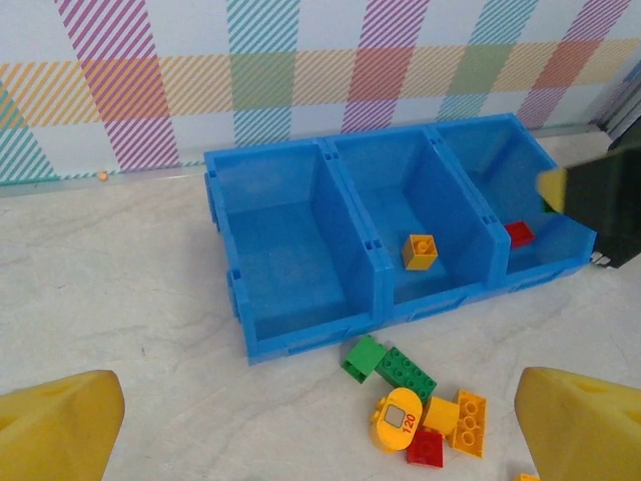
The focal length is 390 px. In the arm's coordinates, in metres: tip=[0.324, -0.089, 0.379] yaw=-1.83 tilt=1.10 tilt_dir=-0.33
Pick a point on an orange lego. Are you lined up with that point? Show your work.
Orange lego: at (466, 438)
Spot straight below the gripper: below the picture
Offset right in the picture ≈ 0.205 m
Offset up in the picture ≈ 0.052 m
Picture right, in the arm's axes = (cos(yaw), sin(yaw)) = (cos(-1.83), sin(-1.83)) = (-0.256, -0.967)
Picture up, in the arm's axes = (-sin(yaw), cos(yaw)) = (0.967, -0.256)
Move = offset right * picture right + offset up * picture up = 0.205 * (-0.256, -0.967) + 0.052 * (0.967, -0.256) = (-0.002, -0.212) m
Target = tip + move = (0.324, -0.089) + (-0.002, -0.212) = (0.322, -0.301) m
Length of the move = sqrt((-0.002)^2 + (-0.212)^2) = 0.212 m
Lined up (within 0.02 m)? 0.212 >= 0.02, so no
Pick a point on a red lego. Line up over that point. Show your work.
Red lego: at (426, 446)
Spot straight below the gripper: below the picture
Offset right in the picture ≈ 0.158 m
Offset up in the picture ≈ 0.044 m
Picture right, in the arm's axes = (cos(yaw), sin(yaw)) = (cos(-1.83), sin(-1.83)) = (-0.256, -0.967)
Picture up, in the arm's axes = (-sin(yaw), cos(yaw)) = (0.967, -0.256)
Move = offset right * picture right + offset up * picture up = 0.158 * (-0.256, -0.967) + 0.044 * (0.967, -0.256) = (0.002, -0.164) m
Target = tip + move = (0.324, -0.089) + (0.002, -0.164) = (0.326, -0.253) m
Length of the move = sqrt(0.002^2 + (-0.164)^2) = 0.164 m
Lined up before the move (within 0.02 m)? 0.164 >= 0.02, so no
